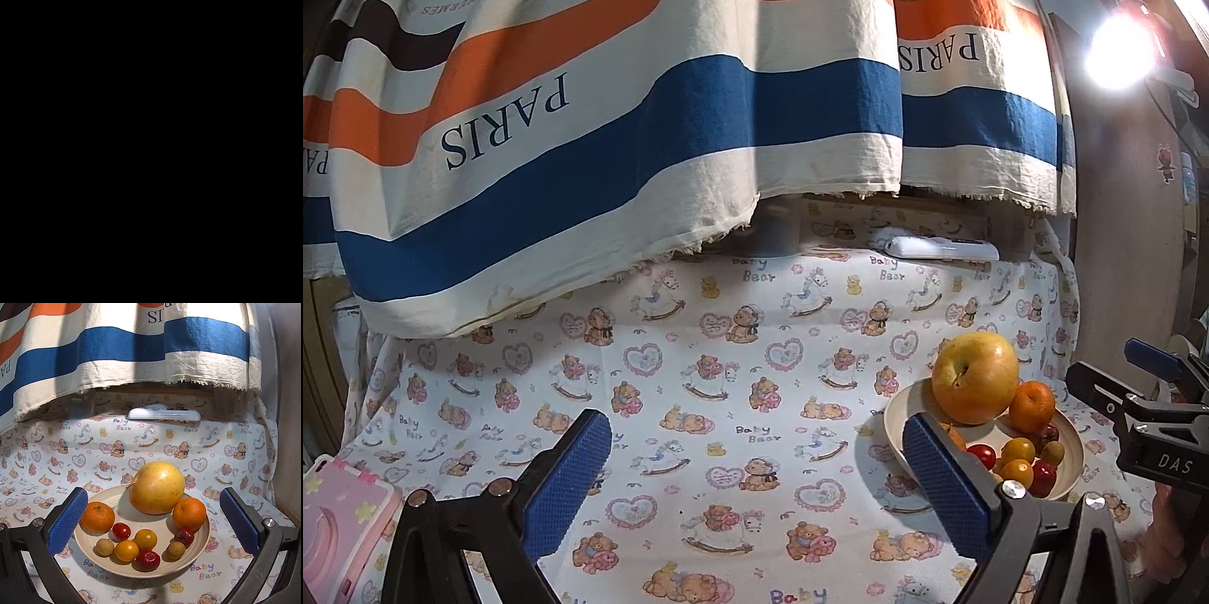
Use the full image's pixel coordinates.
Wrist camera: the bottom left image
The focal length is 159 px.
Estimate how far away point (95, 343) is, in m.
0.21
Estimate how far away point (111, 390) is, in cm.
41.8
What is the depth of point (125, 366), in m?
0.28
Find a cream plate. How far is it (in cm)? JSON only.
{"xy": [200, 546], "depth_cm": 16.5}
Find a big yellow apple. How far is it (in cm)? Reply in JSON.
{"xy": [157, 491], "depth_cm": 21.5}
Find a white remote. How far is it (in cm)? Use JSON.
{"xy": [164, 415], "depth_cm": 29.2}
